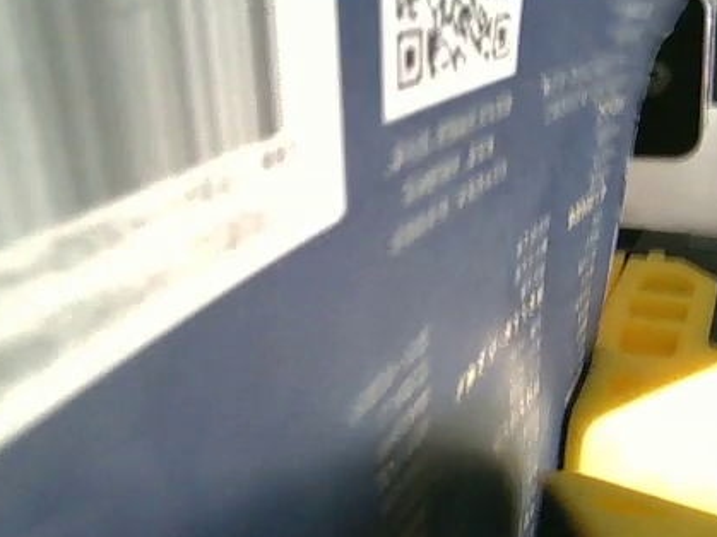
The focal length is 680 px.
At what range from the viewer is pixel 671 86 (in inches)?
6.34

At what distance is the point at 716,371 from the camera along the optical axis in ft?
0.38

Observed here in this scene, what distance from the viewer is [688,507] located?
0.08 meters

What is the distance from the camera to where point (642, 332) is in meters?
0.13

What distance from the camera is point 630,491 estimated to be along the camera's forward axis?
0.08 meters

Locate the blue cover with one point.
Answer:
(325,353)

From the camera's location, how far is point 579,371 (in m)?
0.12

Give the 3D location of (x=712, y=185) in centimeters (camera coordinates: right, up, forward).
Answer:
(8.9, 2.1, 16.8)

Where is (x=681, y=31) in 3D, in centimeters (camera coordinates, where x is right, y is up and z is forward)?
(7.5, 5.5, 15.5)

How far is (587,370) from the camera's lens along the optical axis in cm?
12.3

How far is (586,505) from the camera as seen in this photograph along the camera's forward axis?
80mm
